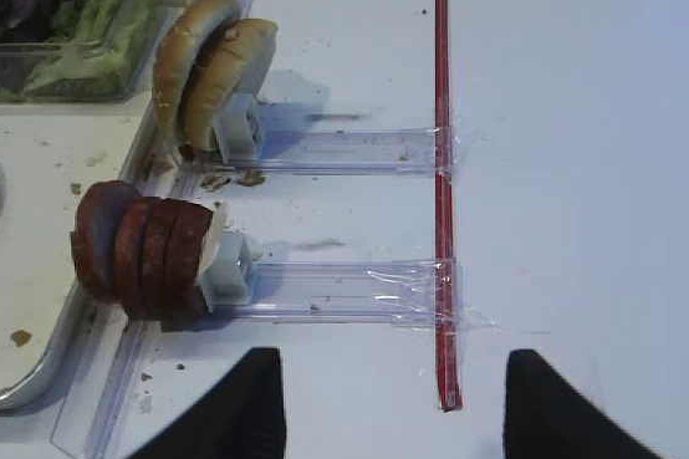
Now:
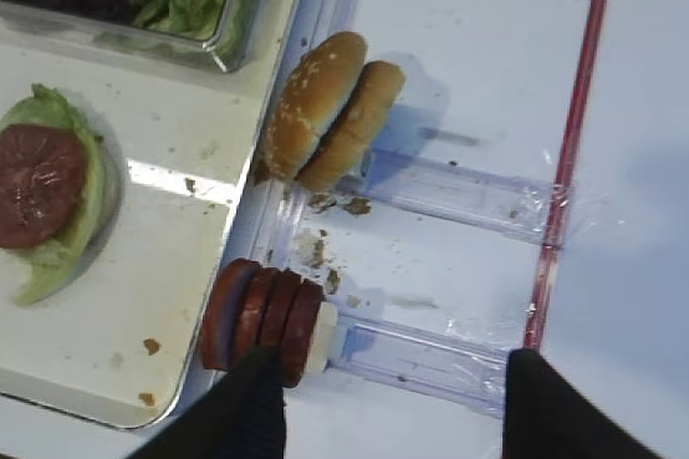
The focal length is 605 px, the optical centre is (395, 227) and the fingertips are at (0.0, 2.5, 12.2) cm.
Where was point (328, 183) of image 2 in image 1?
[213, 109]
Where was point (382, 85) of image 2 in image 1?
[256, 23]
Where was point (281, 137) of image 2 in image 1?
[161, 59]
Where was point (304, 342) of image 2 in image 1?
[194, 244]
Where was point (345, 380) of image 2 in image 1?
[254, 328]
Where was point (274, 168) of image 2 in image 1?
[157, 103]
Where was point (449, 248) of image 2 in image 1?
[347, 194]
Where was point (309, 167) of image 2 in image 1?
[191, 89]
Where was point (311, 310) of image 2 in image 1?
[201, 217]
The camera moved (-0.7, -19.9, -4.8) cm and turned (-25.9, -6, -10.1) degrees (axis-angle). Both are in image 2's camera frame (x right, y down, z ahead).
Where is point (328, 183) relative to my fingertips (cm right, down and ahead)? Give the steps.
Same point in image 1: (213, 109)
Lens distortion: small
Corrected for the turn = (213, 109) rotated by (25.9, 6, 10.1) degrees = (302, -252)
Disparity in y = -252 - 183 = -435 px
Pixels from centre = -252 - 227 = -479 px
Depth = (focal length * move down - pixels from centre * move ahead) / disparity = (605 * (-19.9) - (-479) * (-4.8)) / (-435) = (-12039.5 - 2299.2) / (-435) = -14338.7 / (-435) = 33.0 cm
Right of the camera = (x - centre x) * depth / focal length = (328 - 395) * 33.0 / 605 = -3.7 cm
Down from the camera = (y - centre y) * depth / focal length = (183 - 227) * 33.0 / 605 = -2.4 cm
From the fingertips = (right, down, depth) - fingertips = (-3.7, -2.4, 33.0) - (0.0, 2.5, 12.2) = (-3.7, -4.9, 20.8) cm
Between the fingers? no
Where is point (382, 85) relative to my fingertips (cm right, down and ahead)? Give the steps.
Same point in image 1: (256, 23)
Lens distortion: small
Corrected for the turn = (256, 23) rotated by (25.9, 6, 10.1) degrees = (366, -384)
Disparity in y = -384 - 85 = -469 px
Pixels from centre = -384 - 227 = -611 px
Depth = (focal length * move down - pixels from centre * move ahead) / disparity = (605 * (-19.9) - (-611) * (-4.8)) / (-469) = (-12039.5 - 2932.8) / (-469) = -14972.3 / (-469) = 31.9 cm
Right of the camera = (x - centre x) * depth / focal length = (382 - 395) * 31.9 / 605 = -0.7 cm
Down from the camera = (y - centre y) * depth / focal length = (85 - 227) * 31.9 / 605 = -7.5 cm
From the fingertips = (right, down, depth) - fingertips = (-0.7, -7.5, 31.9) - (0.0, 2.5, 12.2) = (-0.7, -10.0, 19.7) cm
Between the fingers? no
